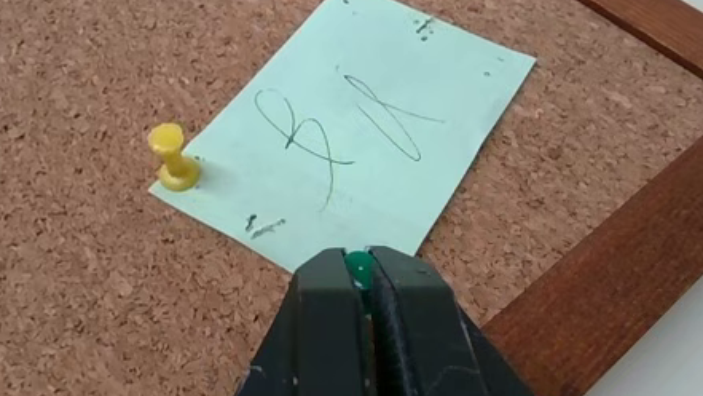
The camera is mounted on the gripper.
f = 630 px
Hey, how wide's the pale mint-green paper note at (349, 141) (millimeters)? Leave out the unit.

49

